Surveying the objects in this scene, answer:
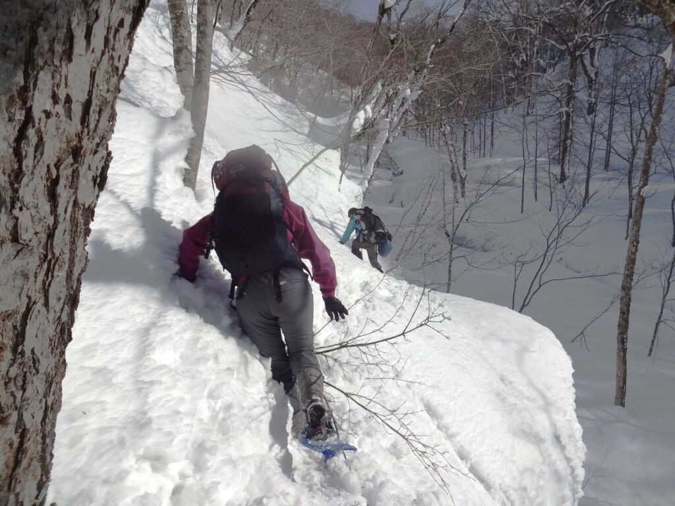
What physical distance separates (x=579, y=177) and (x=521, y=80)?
7.77m

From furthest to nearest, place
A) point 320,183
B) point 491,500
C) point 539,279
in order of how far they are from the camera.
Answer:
point 539,279 → point 320,183 → point 491,500

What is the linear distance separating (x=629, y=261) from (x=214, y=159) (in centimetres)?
757

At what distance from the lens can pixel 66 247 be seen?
2.91ft

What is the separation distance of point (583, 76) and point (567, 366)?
26015 mm

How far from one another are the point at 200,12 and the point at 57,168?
3.90m

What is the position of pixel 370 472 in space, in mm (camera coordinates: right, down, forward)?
(180, 1212, 2230)

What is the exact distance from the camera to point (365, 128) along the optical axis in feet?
38.0

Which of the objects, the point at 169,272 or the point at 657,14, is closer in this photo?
the point at 169,272

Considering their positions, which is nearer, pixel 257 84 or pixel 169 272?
pixel 169 272

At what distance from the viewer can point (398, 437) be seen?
8.64ft

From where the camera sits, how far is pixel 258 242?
7.13ft

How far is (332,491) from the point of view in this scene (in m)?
2.05

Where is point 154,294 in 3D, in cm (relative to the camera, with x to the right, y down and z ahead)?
(-104, 24, 230)

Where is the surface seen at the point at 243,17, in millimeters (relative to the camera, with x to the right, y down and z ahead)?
(-2145, -5380, 9234)

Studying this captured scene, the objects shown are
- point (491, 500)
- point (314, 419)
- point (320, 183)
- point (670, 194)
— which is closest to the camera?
point (314, 419)

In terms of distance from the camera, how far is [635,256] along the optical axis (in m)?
7.52

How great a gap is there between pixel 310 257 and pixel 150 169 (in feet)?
5.89

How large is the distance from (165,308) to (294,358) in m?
0.79

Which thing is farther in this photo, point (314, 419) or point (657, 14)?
point (657, 14)

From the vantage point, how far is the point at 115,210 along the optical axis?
8.79 ft

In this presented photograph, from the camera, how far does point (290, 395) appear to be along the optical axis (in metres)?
2.46

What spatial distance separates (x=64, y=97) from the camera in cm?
73
